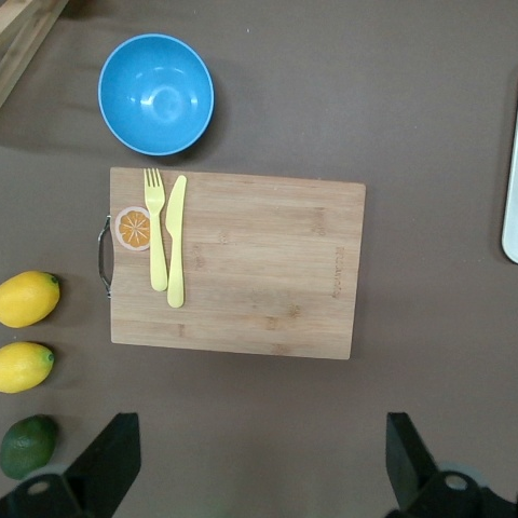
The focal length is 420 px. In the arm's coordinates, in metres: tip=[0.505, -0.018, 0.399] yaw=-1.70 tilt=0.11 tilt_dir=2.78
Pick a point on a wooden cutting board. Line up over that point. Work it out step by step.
Wooden cutting board: at (271, 243)
Going straight down, the gripper lands at: (290, 253)
Error right in the image: about -0.025 m
Error up in the image: about 0.014 m
Image right, in the arm's axes = (cos(yaw), sin(yaw)) = (cos(-1.70), sin(-1.70)) = (-0.129, -0.992)
Image up, in the arm's axes = (-sin(yaw), cos(yaw)) = (0.992, -0.129)
Move = error right * image right + error up * image up = -0.025 * (-0.129, -0.992) + 0.014 * (0.992, -0.129) = (0.017, 0.023) m
Goal = tip + move = (0.505, -0.018) + (0.017, 0.023) = (0.522, 0.005) m
Length of the move = sqrt(0.017^2 + 0.023^2) = 0.029 m
Lined up already (within 0.02 m)? 0.029 >= 0.02, so no
